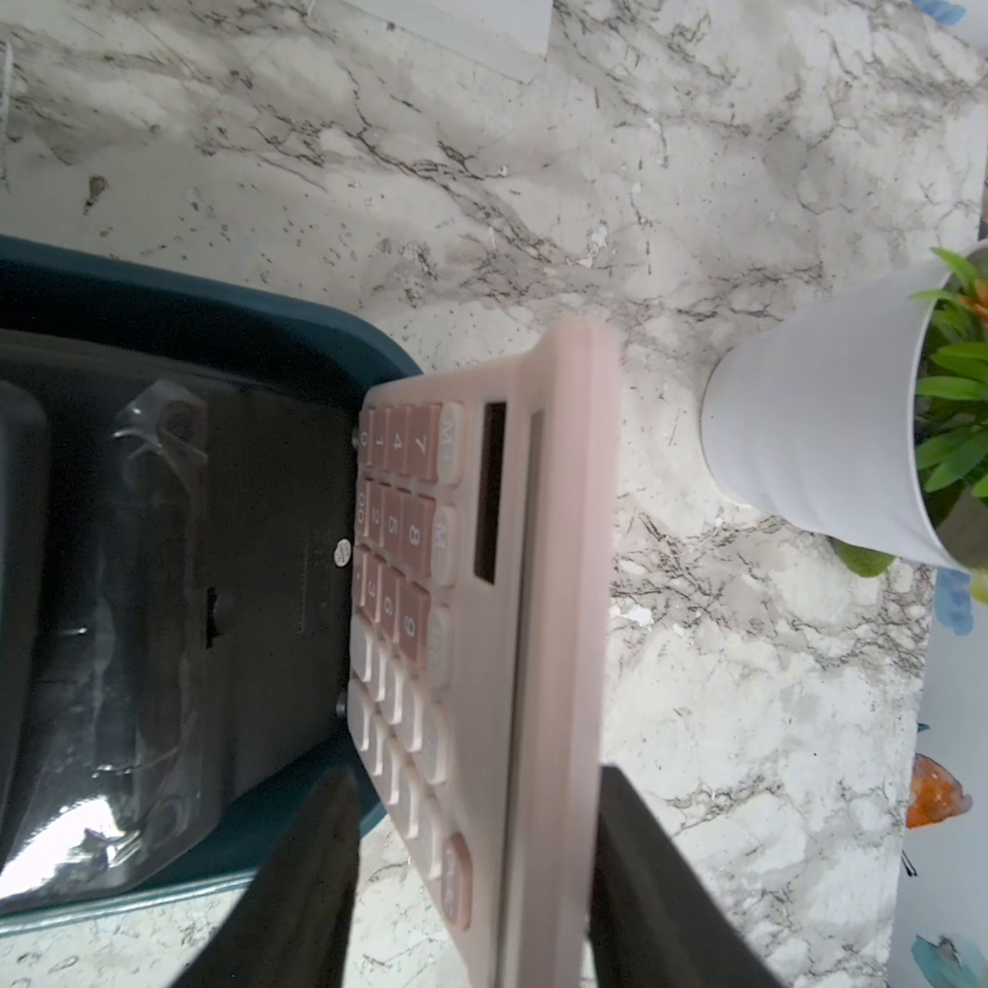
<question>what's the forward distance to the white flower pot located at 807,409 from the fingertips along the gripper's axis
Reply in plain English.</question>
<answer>The forward distance from the fingertips along the tool axis to the white flower pot located at 807,409 is 17.5 cm.</answer>
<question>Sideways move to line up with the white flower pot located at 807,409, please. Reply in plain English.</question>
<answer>The left-right offset of the white flower pot located at 807,409 with respect to the end effector is 15.4 cm right.</answer>
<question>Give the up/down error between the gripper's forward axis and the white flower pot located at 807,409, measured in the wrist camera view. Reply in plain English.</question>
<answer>In the eye-in-hand camera, the up/down gap between the gripper's aim and the white flower pot located at 807,409 is 0.8 cm up.</answer>
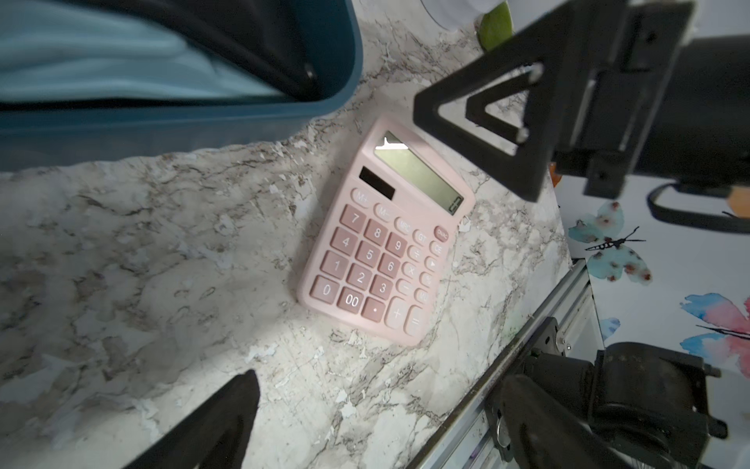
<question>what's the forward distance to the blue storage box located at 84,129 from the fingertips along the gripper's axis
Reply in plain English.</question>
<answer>The forward distance from the fingertips along the tool axis to the blue storage box located at 84,129 is 2.7 cm.</answer>
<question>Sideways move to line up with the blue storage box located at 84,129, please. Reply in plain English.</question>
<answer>The left-right offset of the blue storage box located at 84,129 with respect to the end effector is 9.4 cm left.</answer>
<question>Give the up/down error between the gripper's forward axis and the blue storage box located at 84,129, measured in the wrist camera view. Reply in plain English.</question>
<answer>In the eye-in-hand camera, the up/down gap between the gripper's aim and the blue storage box located at 84,129 is 7.9 cm up.</answer>
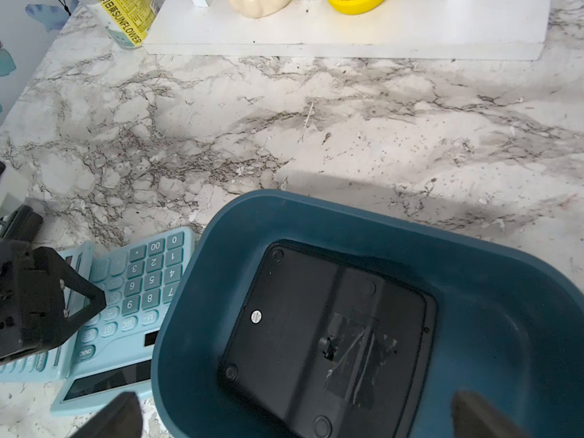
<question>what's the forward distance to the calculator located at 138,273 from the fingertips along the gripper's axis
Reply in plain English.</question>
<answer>The forward distance from the fingertips along the tool axis to the calculator located at 138,273 is 19.5 cm.</answer>
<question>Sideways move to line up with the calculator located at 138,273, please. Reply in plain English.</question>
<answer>The left-right offset of the calculator located at 138,273 with respect to the end effector is 14.4 cm left.</answer>
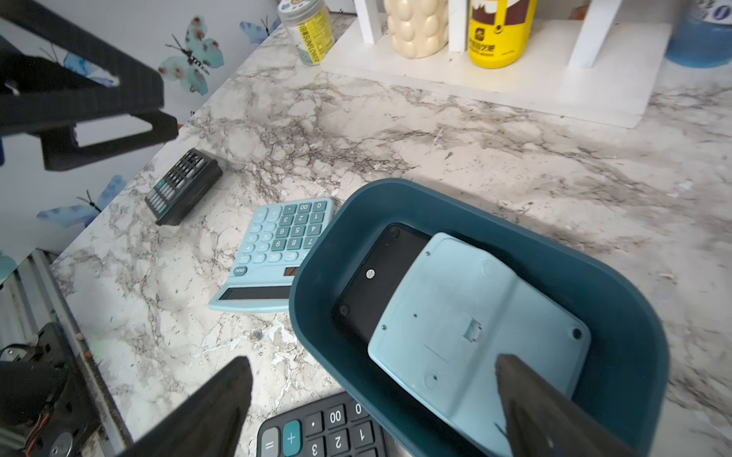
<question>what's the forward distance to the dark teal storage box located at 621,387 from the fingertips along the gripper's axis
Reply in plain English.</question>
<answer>The forward distance from the fingertips along the tool axis to the dark teal storage box located at 621,387 is 4.2 cm.</answer>
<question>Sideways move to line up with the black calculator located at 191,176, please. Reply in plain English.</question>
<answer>The left-right offset of the black calculator located at 191,176 with respect to the end effector is 28.5 cm left.</answer>
